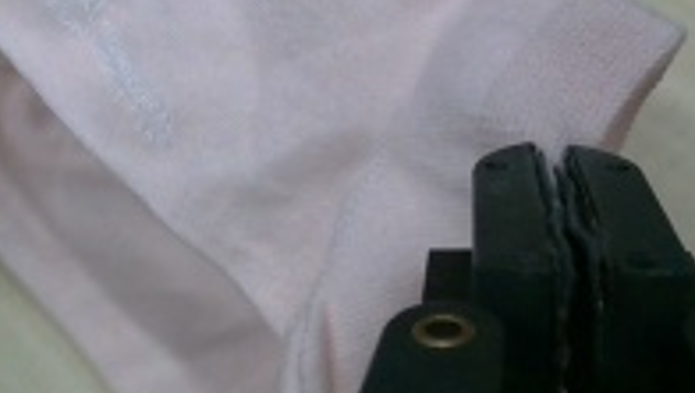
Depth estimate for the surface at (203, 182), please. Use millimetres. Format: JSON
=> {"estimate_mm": 123}
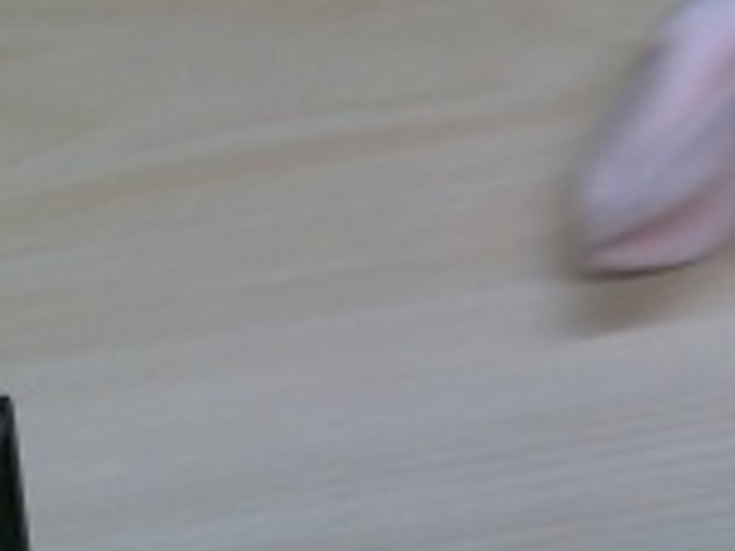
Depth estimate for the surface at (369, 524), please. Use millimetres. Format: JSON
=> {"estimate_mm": 150}
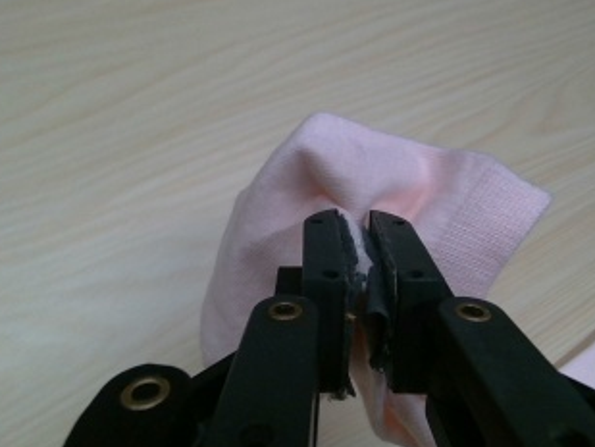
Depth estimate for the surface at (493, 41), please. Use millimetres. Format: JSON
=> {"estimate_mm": 291}
